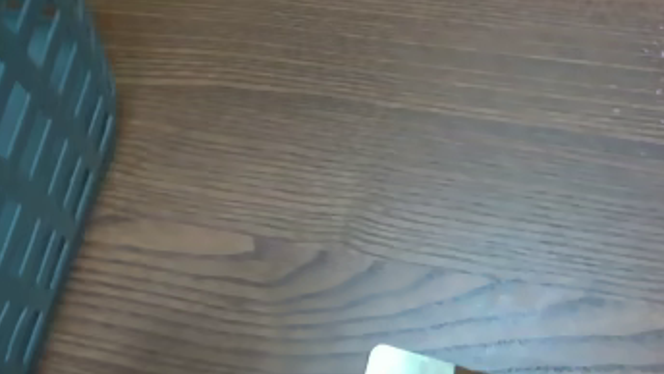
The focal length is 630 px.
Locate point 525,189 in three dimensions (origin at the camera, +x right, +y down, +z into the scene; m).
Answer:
(0.106, 0.003, 0.359)

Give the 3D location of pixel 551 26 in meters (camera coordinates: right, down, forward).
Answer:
(0.127, -0.093, 0.391)

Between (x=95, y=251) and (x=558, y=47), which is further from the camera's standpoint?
(x=558, y=47)

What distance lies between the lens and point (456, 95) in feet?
1.24

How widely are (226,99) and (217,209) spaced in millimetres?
68

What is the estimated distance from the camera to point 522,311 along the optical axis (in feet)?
1.11

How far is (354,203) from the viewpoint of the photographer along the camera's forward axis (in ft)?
1.16

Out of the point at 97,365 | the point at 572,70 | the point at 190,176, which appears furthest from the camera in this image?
the point at 572,70

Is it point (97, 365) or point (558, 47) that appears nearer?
point (97, 365)

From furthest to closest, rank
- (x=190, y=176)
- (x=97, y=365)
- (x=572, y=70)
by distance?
1. (x=572, y=70)
2. (x=190, y=176)
3. (x=97, y=365)

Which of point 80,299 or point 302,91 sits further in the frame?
point 302,91

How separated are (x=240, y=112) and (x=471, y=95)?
0.440ft

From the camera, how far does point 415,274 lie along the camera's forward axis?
342 mm

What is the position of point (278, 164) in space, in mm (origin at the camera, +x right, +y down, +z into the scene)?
(-31, -12, 362)

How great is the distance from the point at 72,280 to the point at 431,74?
0.780ft

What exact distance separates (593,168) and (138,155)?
0.26 m

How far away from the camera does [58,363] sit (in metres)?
0.32

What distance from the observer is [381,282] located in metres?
0.34

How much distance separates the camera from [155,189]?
0.35 metres

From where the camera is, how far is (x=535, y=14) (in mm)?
394

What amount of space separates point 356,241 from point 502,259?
0.260ft

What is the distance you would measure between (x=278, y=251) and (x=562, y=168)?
6.45 inches

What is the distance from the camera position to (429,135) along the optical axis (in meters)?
0.37
